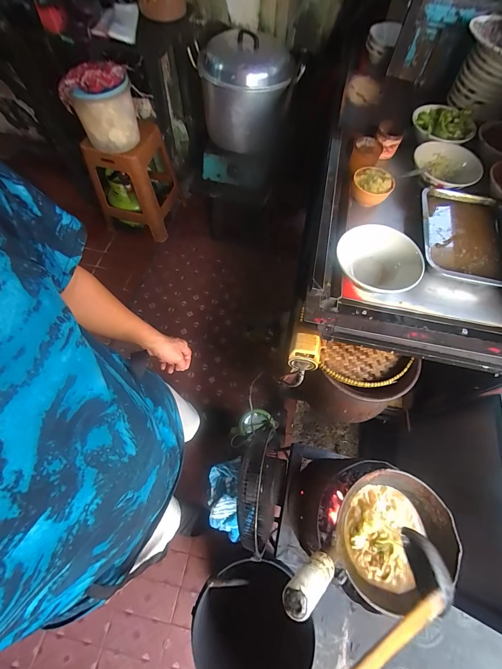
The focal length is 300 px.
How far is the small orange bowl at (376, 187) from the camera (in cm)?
65.9
